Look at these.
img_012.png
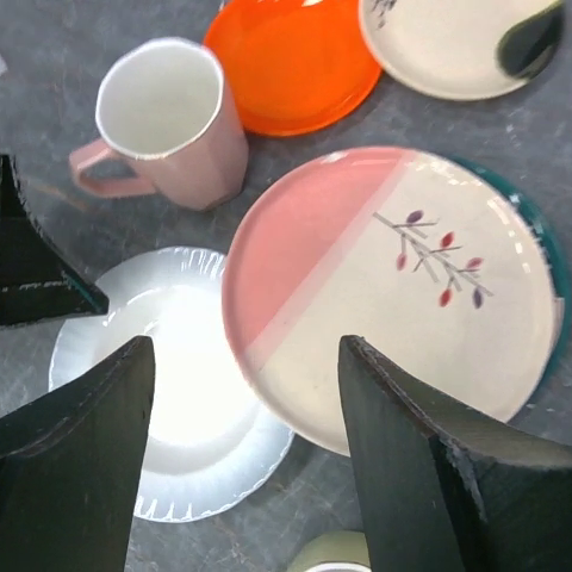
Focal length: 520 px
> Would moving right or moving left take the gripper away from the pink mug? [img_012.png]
Right.
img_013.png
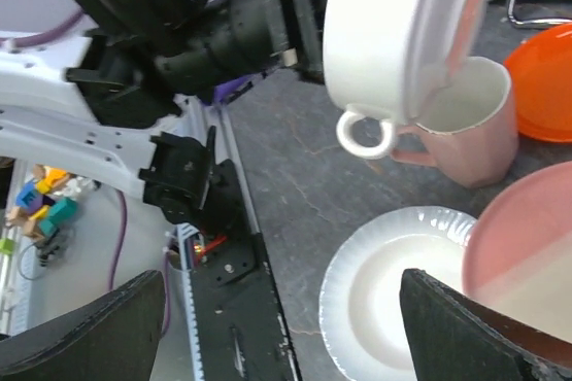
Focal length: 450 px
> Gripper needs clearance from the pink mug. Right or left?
Left.
